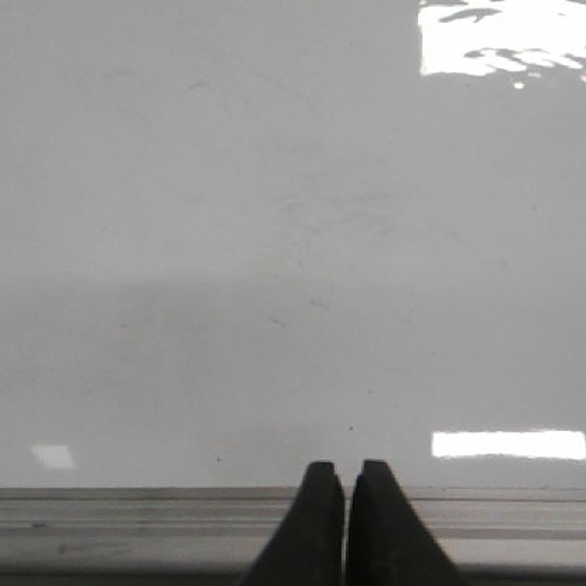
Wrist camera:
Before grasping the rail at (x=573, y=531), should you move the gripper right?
Yes.

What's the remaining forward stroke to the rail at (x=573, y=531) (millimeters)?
43 millimetres.

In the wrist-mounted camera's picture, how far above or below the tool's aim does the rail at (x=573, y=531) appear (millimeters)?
Down 38 millimetres.

